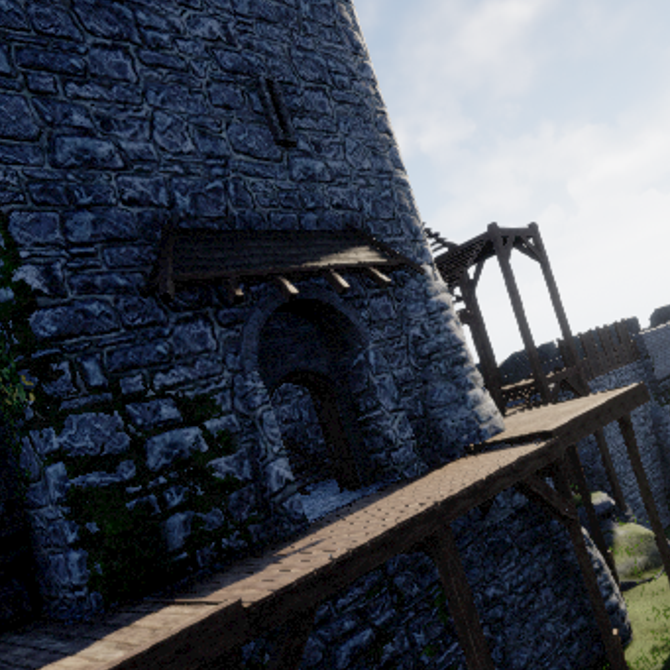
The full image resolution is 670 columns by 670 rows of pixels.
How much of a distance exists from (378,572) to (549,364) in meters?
22.7

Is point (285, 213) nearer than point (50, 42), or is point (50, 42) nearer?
point (50, 42)

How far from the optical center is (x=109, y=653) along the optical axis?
6.74 metres

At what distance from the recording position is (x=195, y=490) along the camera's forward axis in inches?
408

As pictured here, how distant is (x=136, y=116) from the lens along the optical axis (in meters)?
11.8

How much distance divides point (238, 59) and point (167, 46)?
62.0 inches

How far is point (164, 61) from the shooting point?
41.1 feet

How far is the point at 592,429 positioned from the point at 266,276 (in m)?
7.75

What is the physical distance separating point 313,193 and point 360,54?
4901 mm

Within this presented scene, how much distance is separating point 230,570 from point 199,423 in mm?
2481

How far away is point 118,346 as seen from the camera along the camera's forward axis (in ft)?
33.9

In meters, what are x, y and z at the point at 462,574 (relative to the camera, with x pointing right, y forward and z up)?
(2.06, 9.58, -3.83)

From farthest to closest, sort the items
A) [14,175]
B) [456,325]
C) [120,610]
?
[456,325] > [14,175] > [120,610]

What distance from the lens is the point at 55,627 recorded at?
9.11m

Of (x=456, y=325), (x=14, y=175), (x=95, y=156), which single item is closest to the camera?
(x=14, y=175)

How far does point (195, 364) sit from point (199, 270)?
158cm

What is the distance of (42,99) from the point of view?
10.8m

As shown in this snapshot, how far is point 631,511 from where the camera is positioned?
2360 centimetres

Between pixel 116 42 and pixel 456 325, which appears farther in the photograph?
pixel 456 325

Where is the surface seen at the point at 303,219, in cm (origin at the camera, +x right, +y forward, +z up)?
(-56, 1360, 238)

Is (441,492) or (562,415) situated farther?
(562,415)

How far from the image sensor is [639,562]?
19279 mm

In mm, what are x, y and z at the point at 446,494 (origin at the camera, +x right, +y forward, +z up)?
(1864, 9967, -2623)
